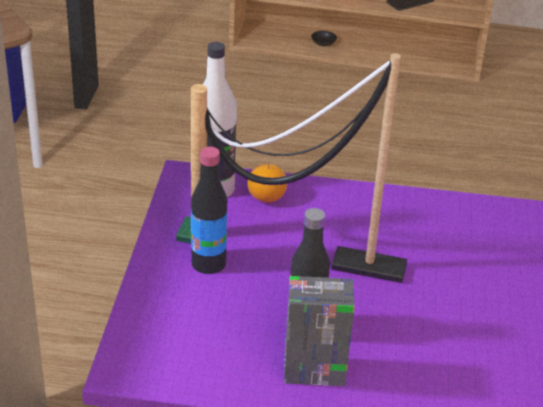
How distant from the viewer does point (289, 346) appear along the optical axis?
1625 mm

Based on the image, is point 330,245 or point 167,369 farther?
point 330,245

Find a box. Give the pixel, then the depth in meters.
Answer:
[318, 331], 1.605 meters

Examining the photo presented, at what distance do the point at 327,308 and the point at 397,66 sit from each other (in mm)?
379

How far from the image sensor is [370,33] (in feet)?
13.45

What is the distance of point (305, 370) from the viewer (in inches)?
65.17

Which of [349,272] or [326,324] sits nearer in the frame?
[326,324]

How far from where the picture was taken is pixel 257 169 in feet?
6.59

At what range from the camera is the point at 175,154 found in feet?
11.33

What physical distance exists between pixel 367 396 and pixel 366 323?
159 mm

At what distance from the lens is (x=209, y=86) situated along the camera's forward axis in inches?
75.24

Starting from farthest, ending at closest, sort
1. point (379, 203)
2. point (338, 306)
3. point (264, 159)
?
point (264, 159) > point (379, 203) > point (338, 306)

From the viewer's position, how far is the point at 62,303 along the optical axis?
113.77 inches

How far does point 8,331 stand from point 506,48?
2457 millimetres

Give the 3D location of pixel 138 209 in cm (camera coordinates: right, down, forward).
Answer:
(-38.9, 1.6, 322.6)

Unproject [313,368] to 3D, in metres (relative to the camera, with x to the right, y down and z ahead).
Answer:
(0.063, 0.248, 1.652)

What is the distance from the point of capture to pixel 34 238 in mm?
3098

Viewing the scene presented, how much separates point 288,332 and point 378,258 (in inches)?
13.50
